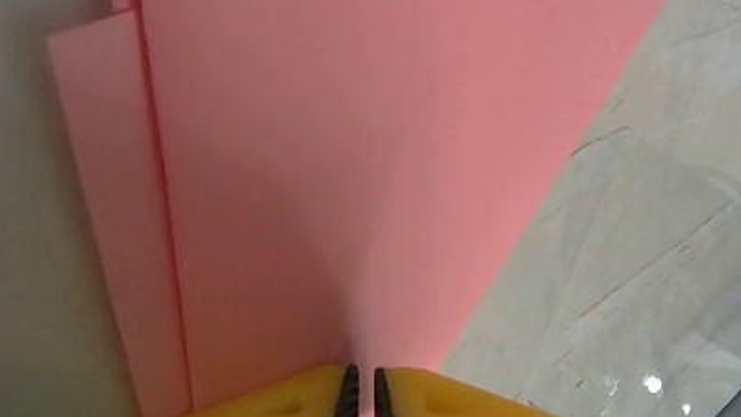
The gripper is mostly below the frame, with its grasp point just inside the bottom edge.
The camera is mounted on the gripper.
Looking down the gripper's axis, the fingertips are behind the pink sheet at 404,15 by 0.9 centimeters.
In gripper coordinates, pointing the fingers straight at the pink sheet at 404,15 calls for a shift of 0.5 centimeters to the right and 4.8 centimeters up.
